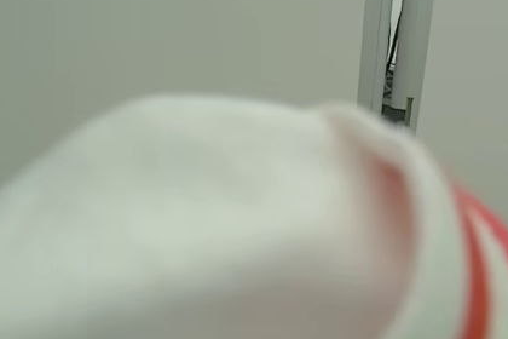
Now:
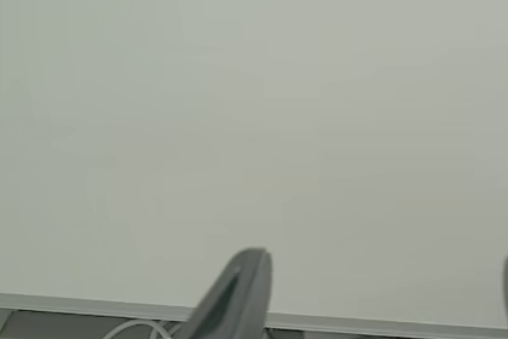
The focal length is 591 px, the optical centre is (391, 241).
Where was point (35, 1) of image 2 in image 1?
out of view
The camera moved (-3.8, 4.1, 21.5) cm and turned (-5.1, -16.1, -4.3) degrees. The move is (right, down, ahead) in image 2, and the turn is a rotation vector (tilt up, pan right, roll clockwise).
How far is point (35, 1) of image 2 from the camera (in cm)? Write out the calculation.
In image 1: out of view, so can't triangulate
Depth ≈ 51.2 cm
